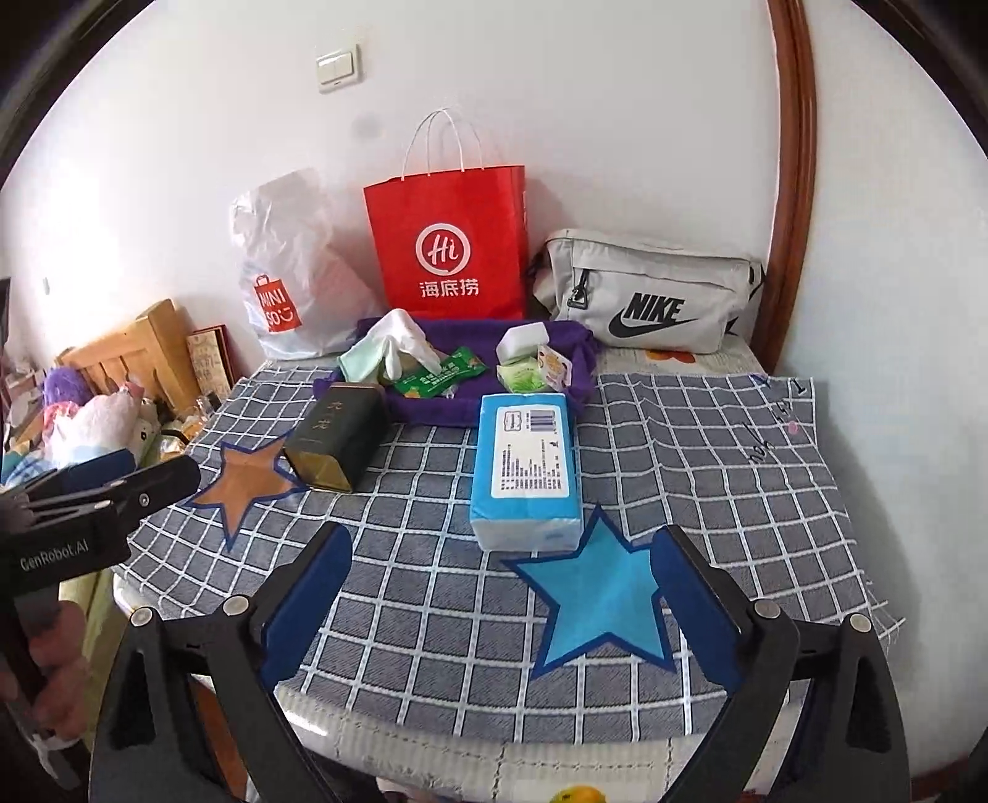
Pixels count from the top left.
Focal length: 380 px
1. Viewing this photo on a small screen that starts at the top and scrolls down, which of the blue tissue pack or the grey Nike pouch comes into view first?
the grey Nike pouch
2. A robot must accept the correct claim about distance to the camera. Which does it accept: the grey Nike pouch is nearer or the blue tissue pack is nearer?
the blue tissue pack is nearer
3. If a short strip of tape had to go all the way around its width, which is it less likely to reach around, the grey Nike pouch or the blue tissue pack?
the grey Nike pouch
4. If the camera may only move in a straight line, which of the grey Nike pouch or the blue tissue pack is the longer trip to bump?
the grey Nike pouch
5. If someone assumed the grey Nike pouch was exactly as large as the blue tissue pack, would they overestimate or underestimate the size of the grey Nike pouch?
underestimate
